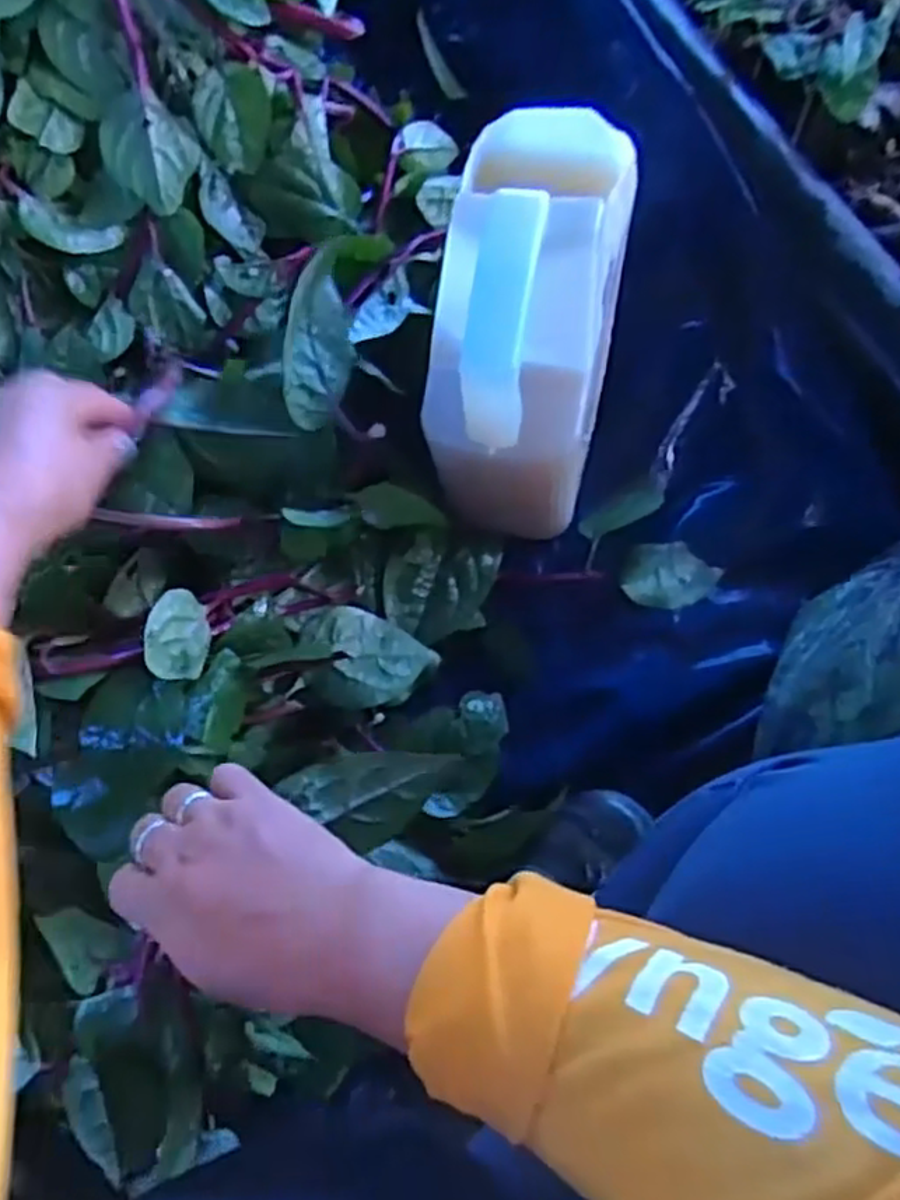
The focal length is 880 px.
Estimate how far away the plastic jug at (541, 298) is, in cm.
55.4
